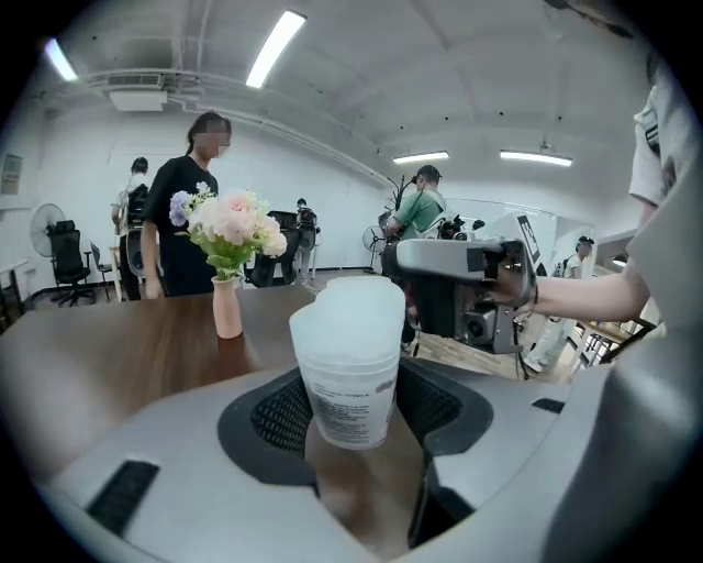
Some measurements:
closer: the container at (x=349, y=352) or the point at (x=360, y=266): the container at (x=349, y=352)
